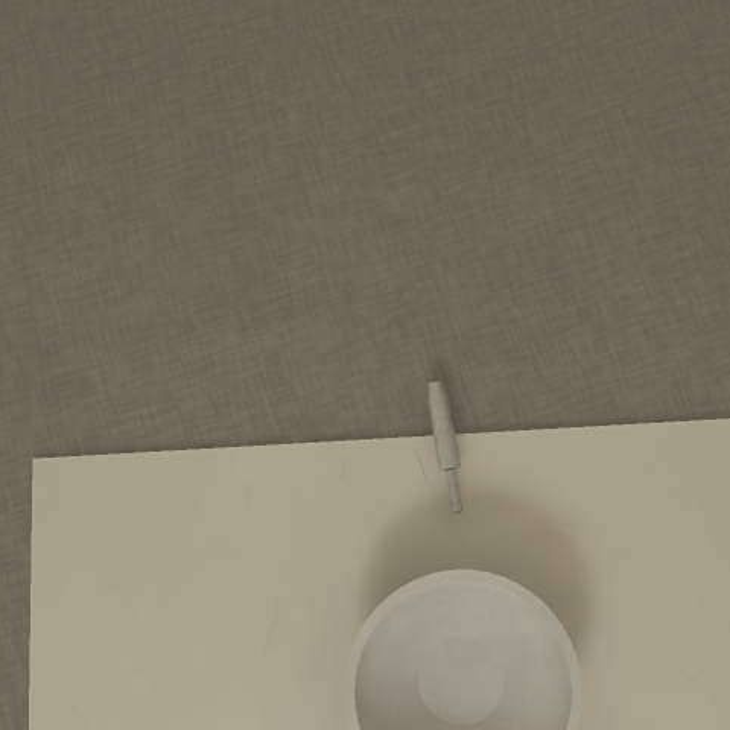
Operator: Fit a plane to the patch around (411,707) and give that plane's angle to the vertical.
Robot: 51 degrees
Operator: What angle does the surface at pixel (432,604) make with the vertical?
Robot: 41 degrees
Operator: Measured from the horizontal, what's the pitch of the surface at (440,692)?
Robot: 0 degrees
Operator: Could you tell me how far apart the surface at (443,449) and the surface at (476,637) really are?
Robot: 3 inches
